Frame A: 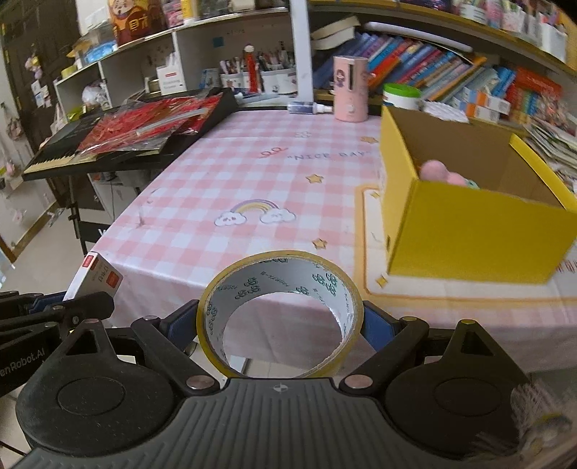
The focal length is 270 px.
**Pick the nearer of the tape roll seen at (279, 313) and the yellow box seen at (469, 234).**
yellow box

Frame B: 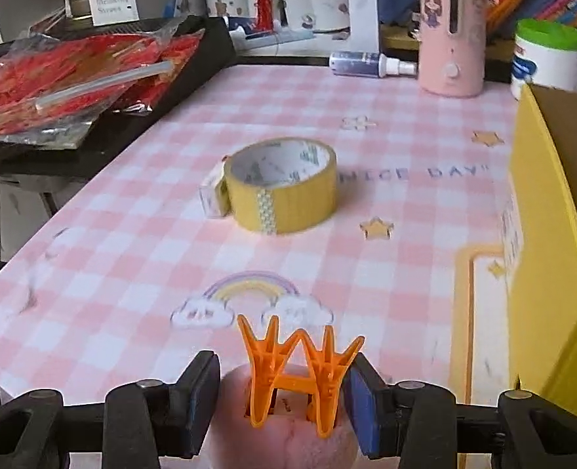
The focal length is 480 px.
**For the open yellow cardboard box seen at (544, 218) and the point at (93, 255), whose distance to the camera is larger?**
point at (93, 255)

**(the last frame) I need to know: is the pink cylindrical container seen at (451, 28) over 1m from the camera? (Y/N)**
N

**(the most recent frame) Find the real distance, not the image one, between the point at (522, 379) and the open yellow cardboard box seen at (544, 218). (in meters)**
0.084

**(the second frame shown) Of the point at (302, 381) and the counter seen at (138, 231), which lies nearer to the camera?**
point at (302, 381)

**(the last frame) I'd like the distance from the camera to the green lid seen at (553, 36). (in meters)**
0.490

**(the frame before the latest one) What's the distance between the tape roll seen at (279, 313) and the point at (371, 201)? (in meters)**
0.208

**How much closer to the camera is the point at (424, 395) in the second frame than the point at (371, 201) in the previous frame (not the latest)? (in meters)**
0.276

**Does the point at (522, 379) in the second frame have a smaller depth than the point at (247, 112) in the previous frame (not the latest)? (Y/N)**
Y

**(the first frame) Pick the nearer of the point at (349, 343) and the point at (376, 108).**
point at (349, 343)

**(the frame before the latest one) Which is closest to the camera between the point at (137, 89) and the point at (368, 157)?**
point at (368, 157)

